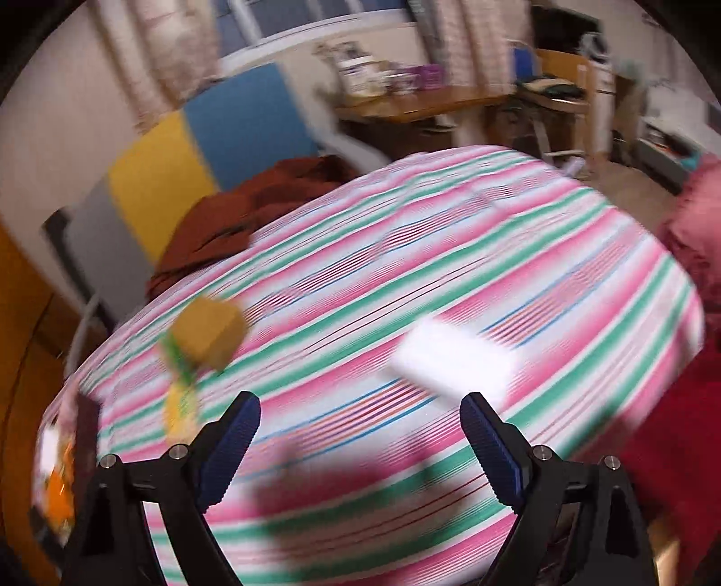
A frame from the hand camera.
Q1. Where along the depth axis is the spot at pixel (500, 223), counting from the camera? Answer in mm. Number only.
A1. 303

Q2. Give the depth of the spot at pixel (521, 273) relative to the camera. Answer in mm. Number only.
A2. 252

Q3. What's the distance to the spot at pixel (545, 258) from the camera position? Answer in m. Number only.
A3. 0.253

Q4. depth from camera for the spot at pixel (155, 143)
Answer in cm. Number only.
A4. 62.3

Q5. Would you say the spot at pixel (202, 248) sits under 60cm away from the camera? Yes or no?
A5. Yes.

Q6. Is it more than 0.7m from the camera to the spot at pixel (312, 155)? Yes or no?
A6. Yes.

